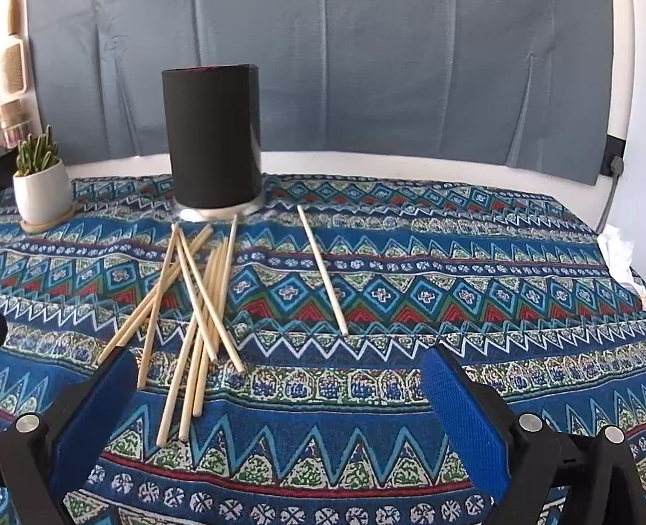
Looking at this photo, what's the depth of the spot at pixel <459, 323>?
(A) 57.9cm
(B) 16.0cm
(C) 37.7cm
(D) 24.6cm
(D) 24.6cm
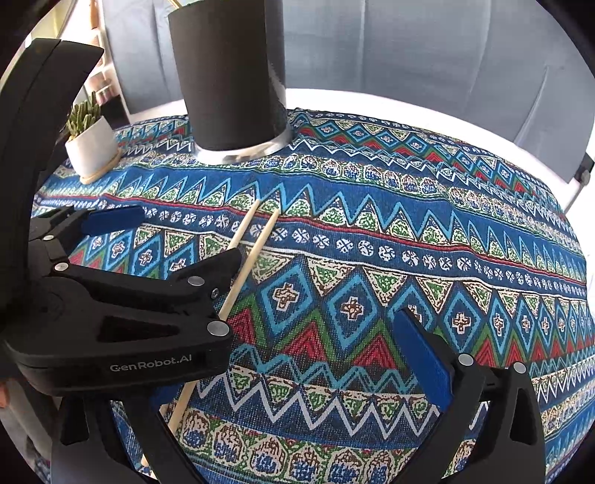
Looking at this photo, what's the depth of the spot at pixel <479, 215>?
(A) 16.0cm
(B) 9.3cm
(A) 16.0cm
